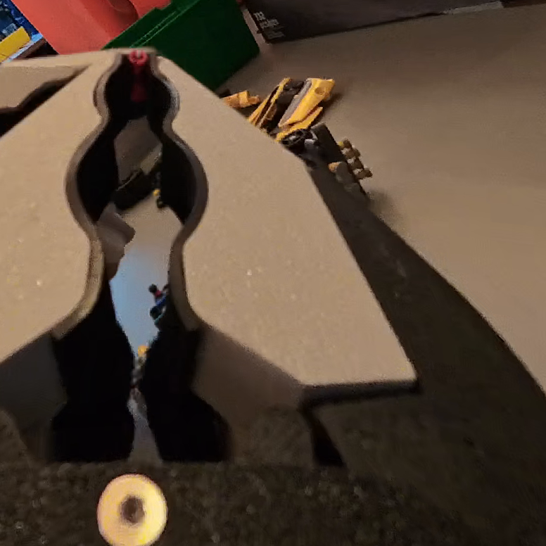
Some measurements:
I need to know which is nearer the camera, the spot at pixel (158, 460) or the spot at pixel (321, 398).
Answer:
spot at pixel (321, 398)
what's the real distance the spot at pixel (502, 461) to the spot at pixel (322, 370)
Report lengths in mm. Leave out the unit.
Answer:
18
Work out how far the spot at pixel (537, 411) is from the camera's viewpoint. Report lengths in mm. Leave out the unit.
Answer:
75
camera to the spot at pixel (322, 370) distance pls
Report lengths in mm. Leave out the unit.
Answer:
73
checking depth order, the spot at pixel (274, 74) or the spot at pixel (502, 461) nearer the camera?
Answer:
spot at pixel (502, 461)
